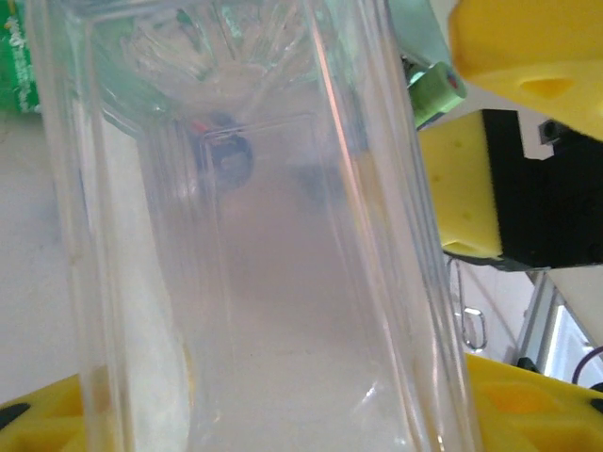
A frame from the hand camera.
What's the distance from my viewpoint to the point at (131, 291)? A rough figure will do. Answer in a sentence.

From the lens, the point at (131, 291) is about 13 cm away.

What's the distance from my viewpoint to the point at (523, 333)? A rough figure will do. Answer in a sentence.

From the lens, the point at (523, 333) is about 48 cm away.

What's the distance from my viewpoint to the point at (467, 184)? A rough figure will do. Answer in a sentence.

From the lens, the point at (467, 184) is about 14 cm away.

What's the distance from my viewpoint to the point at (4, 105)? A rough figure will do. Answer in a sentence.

From the lens, the point at (4, 105) is about 21 cm away.

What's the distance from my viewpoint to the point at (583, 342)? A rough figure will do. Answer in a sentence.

From the lens, the point at (583, 342) is about 58 cm away.

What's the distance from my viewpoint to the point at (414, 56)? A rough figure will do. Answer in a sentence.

From the lens, the point at (414, 56) is about 41 cm away.

